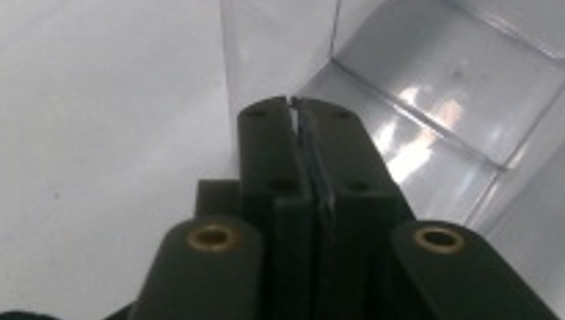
Could you figure out which of the surface at (310, 293) and the box at (478, 28) is farther away? Of the surface at (310, 293) and the box at (478, 28), the more distant from the viewpoint is the box at (478, 28).
Tell me how far into the scene the surface at (563, 233) sits, measured from the camera. In centimeters, please. The surface at (563, 233) appears at a camera distance of 14.4 centimetres.
I want to know how far the surface at (4, 150) is from the camera. In centimeters, please. The photo places the surface at (4, 150) at a depth of 15.2 centimetres.
Depth estimate for the surface at (362, 12), please. In centimeters, please. The scene depth at the surface at (362, 12) is 18.5 centimetres.
